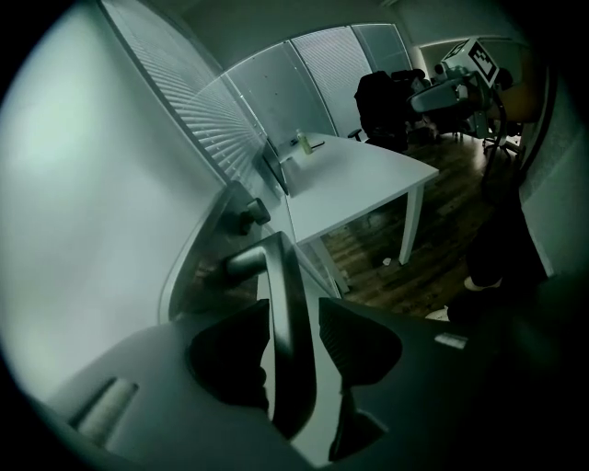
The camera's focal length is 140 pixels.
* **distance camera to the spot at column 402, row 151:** 1.043 m.
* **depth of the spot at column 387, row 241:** 0.961 m.
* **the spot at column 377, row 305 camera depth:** 0.743 m.
